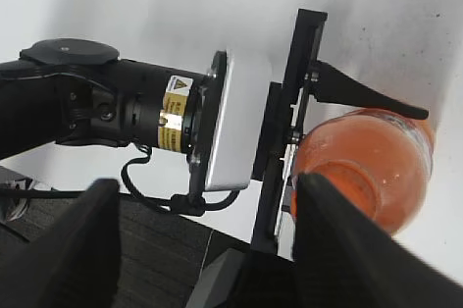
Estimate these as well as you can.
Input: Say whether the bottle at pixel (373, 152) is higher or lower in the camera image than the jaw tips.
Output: higher
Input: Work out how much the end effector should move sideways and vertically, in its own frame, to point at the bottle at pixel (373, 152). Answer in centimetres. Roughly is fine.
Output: right 7 centimeters, down 3 centimeters
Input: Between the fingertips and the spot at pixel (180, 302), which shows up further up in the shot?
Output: the fingertips
